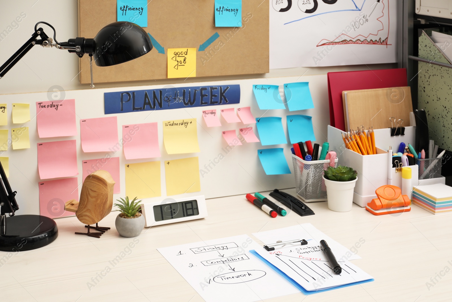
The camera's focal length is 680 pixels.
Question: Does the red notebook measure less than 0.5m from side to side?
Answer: Yes

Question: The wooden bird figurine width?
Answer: Roughly 0.10m

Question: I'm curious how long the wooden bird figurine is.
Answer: Roughly 0.14m

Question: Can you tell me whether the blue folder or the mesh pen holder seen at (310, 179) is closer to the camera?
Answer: The blue folder

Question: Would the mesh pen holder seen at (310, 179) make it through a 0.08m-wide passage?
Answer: No

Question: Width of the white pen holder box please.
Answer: Roughly 0.19m

